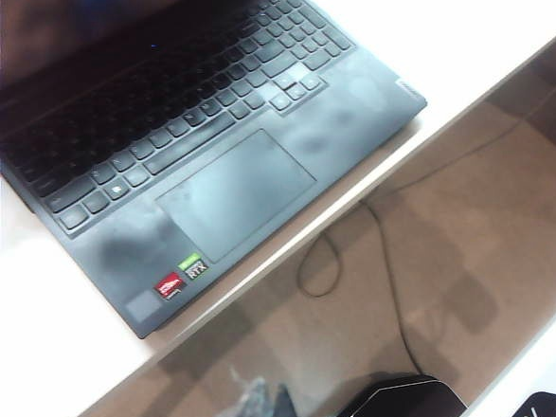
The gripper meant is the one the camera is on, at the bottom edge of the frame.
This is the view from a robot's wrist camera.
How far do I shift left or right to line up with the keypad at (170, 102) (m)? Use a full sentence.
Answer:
The lateral move that lines the hand up with the keypad at (170, 102) is 0.125 m left.
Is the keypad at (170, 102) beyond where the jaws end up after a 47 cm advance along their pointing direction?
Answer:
no
